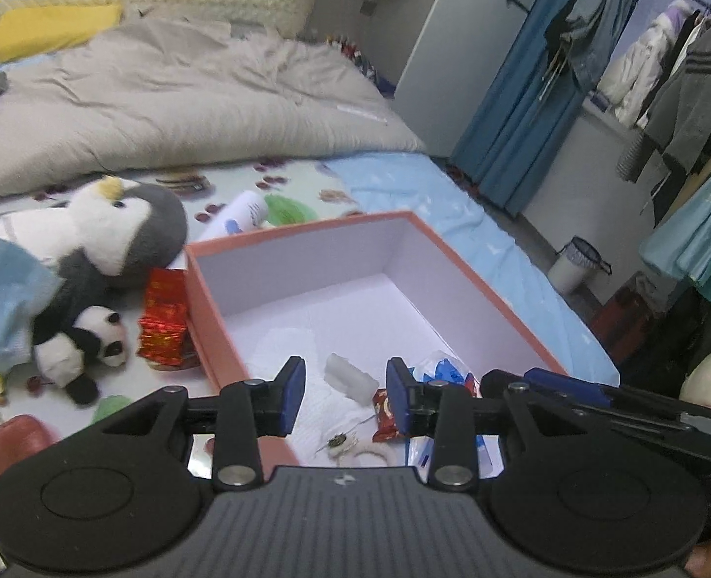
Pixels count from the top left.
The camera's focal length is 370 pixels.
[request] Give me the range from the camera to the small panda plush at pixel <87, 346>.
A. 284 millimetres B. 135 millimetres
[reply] A
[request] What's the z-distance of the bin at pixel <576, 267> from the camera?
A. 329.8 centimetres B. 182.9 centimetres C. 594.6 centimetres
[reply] B
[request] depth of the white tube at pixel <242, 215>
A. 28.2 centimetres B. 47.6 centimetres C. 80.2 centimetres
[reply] B
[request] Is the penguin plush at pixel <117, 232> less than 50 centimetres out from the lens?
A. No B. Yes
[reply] B
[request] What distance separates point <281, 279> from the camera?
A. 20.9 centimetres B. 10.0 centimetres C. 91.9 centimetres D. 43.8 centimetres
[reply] D
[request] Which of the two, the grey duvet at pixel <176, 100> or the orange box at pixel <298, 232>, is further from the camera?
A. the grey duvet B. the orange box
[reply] A
